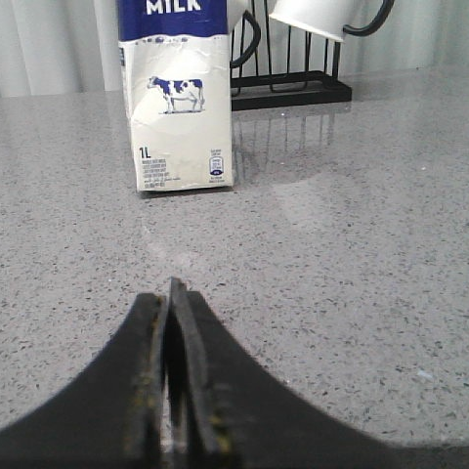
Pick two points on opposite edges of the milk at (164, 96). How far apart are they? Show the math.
Actual size ≈ 7.4 cm
Endpoints: (124, 96), (230, 96)
Size in the image = 230 - 124 = 106 px
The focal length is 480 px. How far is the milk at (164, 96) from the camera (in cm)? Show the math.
Distance from the camera = focal length * actual size / size in the image = 480 * 7.4 / 106 = 33.5 cm
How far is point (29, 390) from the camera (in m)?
0.203
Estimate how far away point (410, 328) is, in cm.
21.8
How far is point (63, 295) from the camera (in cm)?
26.3
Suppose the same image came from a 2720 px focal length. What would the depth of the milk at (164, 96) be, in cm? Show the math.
Distance from the camera = focal length * actual size / size in the image = 2720 * 7.4 / 106 = 189.9 cm
